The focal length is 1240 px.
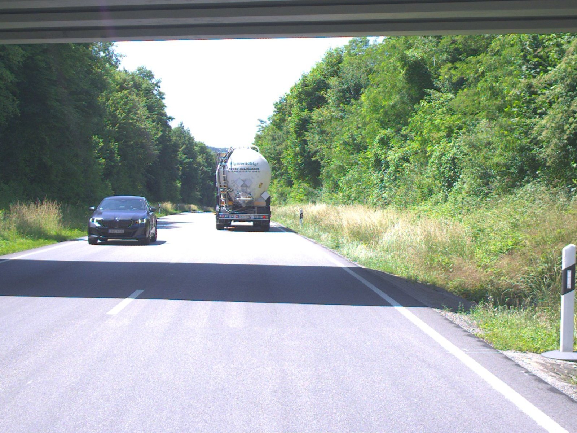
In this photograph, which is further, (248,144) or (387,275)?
(248,144)

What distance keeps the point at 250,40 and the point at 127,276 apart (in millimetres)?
6369

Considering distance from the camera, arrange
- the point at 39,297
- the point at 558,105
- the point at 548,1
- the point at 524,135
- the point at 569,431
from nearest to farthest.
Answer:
the point at 569,431 → the point at 39,297 → the point at 548,1 → the point at 558,105 → the point at 524,135

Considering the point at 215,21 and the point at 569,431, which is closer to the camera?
the point at 569,431

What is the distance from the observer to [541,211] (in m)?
31.6

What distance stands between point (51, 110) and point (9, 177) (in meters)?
6.08

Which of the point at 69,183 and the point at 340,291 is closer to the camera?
the point at 340,291

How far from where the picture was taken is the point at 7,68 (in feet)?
169

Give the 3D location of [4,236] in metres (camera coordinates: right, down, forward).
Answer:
(-8.32, 0.58, 36.12)

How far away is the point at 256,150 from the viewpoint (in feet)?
181

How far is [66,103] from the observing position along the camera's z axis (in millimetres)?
61376

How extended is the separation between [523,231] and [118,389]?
20.3m

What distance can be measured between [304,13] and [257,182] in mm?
31970

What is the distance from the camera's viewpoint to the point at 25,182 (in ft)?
199

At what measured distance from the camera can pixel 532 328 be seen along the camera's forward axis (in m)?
13.9

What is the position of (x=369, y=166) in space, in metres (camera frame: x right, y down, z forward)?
(4.81, -2.95, 73.60)

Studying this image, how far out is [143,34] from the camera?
26.2 m

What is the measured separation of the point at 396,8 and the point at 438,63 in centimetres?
4006

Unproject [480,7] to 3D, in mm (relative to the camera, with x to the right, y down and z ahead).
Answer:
(3477, -3749, 22320)

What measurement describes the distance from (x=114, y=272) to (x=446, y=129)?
3148 centimetres

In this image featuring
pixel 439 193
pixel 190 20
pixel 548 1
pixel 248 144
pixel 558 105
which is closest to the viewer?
pixel 548 1

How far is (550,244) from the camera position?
2695 centimetres

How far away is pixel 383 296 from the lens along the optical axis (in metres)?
18.9
